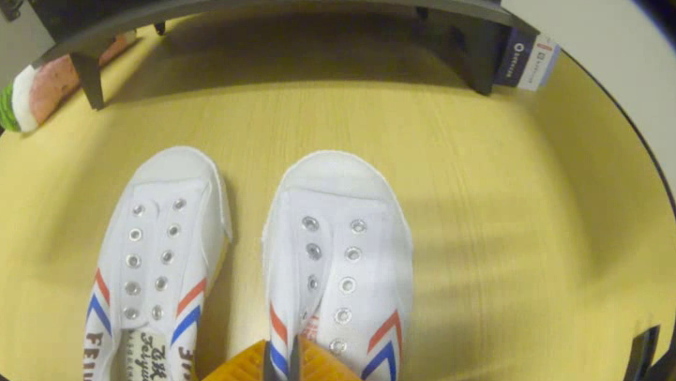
1. Work out how far pixel (x=440, y=75) is from the camera's viewpoint. In centimeters, please. Roughly is fine. Spell it out.
Thirty-two centimetres.
2. So is the floor seen at (x=520, y=252) further from the camera than 30 centimetres, would you say? (Y/N)
N.
3. Which of the two, pixel (x=171, y=175) or pixel (x=523, y=128), is further from the camera?
Pixel (x=523, y=128).
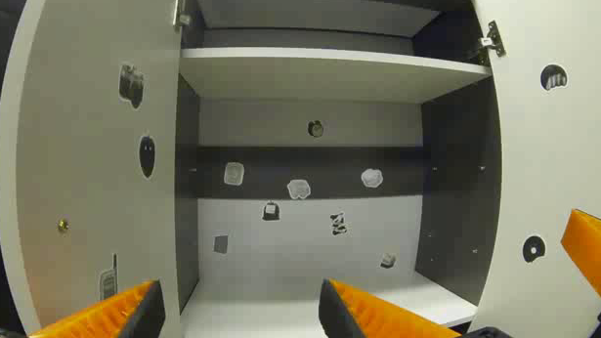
4. Work out how far the shoe cabinet seen at (x=321, y=75) is from the camera's viewpoint. In centimeters, please. Roughly is fine. Spell it out.
Fifty-two centimetres.
5. So is pixel (x=281, y=7) further from the camera than 97 centimetres, would you say? (Y/N)
N.
6. Which of the two, pixel (x=33, y=151) or pixel (x=295, y=21), is further from the camera?
Pixel (x=295, y=21).
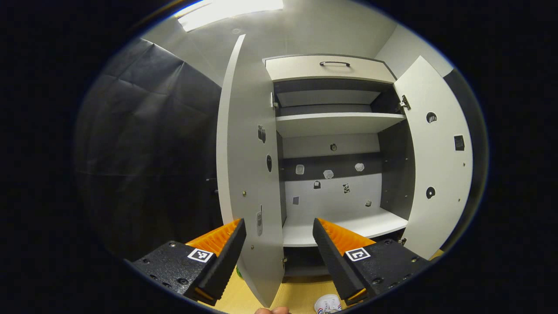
7. Work out how far pixel (x=214, y=109) is from the camera's viewpoint. In centimeters, please. Roughly is fine. Spell it out.
Ninety-four centimetres.
8. So is pixel (x=212, y=131) further from the camera than 50 centimetres, would you say? (Y/N)
Y.
9. Which of the two, pixel (x=350, y=241) or pixel (x=318, y=144), is further from the camera?
Pixel (x=318, y=144).
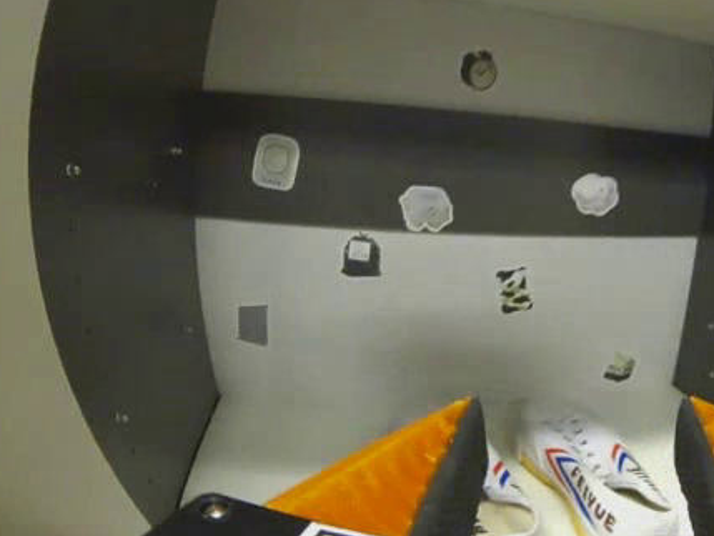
10. Work out how far pixel (x=287, y=298) is from the camera's viewpoint. In centimeters, please. Roughly is fine. Spell it out.
Forty-eight centimetres.
11. So is pixel (x=197, y=210) further from the camera than 86 centimetres, would you say? (Y/N)
N.
12. Which of the two, pixel (x=203, y=448) or pixel (x=142, y=138), is further from the camera?
Pixel (x=203, y=448).
